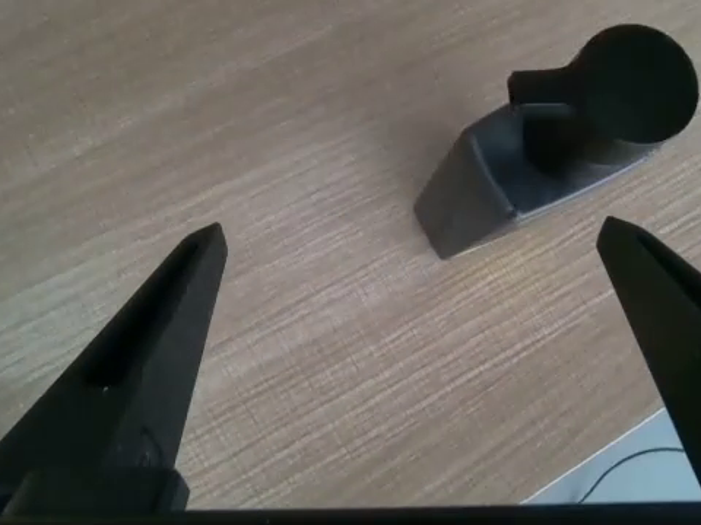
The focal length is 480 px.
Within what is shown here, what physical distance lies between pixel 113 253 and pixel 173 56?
0.10m

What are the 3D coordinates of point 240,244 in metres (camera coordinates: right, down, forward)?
(-0.054, -0.009, 0.238)

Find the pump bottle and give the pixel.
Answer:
(565, 146)

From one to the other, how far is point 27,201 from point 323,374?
0.533 feet

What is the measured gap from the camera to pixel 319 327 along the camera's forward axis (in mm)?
234

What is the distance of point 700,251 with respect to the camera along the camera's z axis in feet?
0.80

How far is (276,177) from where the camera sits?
24.3 centimetres

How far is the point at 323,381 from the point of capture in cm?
23.1

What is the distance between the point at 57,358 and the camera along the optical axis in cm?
22.4

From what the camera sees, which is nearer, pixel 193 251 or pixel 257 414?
pixel 193 251

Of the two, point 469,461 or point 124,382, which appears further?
point 469,461

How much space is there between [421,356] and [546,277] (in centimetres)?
7.6

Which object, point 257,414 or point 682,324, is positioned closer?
point 682,324

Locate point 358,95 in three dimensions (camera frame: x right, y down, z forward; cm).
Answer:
(0.5, -8.8, 25.0)

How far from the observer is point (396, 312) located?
237 mm

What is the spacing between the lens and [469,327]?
0.776ft

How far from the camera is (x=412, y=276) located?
239 mm

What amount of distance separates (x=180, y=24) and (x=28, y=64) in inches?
2.94
